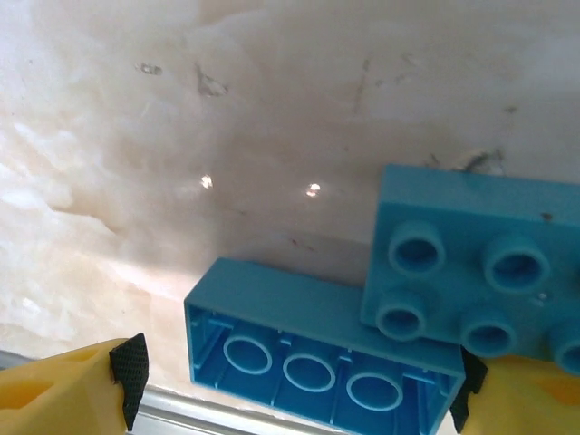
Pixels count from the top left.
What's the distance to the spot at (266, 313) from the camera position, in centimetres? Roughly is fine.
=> Somewhere near 9 centimetres.
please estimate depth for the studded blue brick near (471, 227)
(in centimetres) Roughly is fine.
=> The camera is 7 centimetres from the studded blue brick near (471, 227).
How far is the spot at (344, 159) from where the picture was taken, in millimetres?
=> Looks like 82 millimetres.
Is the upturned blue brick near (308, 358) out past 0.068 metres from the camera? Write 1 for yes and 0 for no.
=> 1
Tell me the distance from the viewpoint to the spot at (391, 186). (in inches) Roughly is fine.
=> Close to 3 inches.
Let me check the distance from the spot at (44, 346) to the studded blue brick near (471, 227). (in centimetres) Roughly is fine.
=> Close to 18 centimetres.
